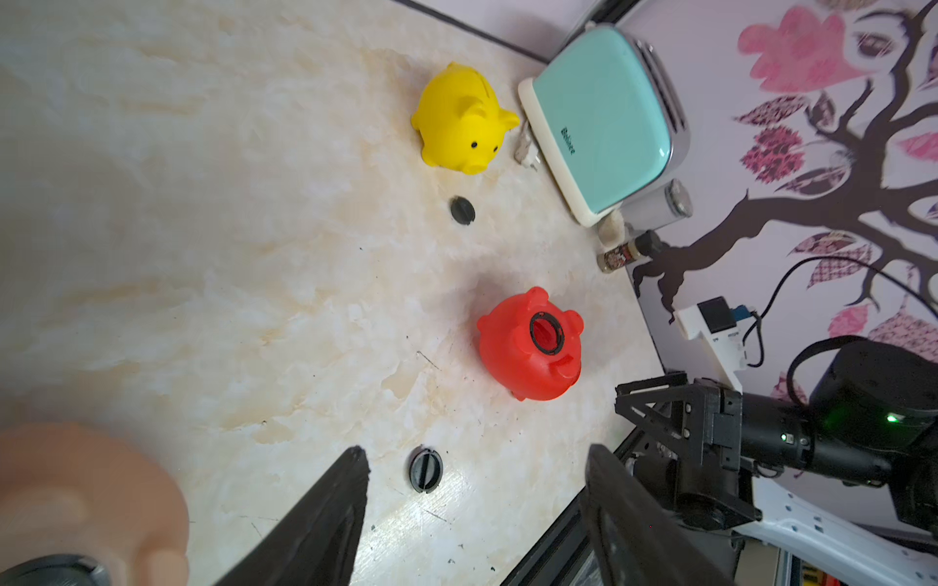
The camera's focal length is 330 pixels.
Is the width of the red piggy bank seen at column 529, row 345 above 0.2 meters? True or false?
False.

